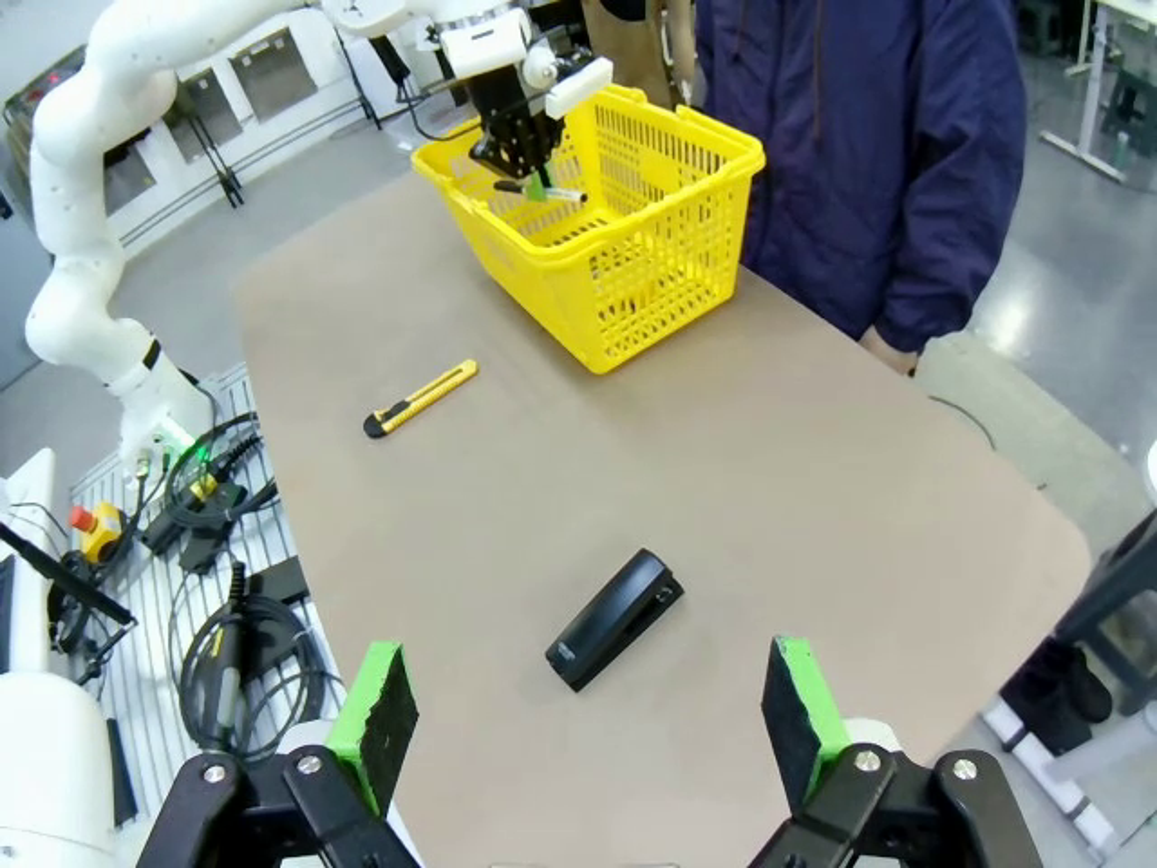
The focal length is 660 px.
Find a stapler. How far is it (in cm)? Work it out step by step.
Position in the image: (617, 621)
Edge pixels: (558, 674), (666, 566)
Apparent span = √((666 − 558)² + (674 − 566)²) = 153 px
True span ≈ 11.3 cm
Distance = focal length × true span / apparent span = 660 × 11.3 / 153 = 48.7 cm
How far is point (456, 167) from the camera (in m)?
0.75
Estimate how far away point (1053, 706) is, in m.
1.02
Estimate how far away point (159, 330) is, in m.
2.80
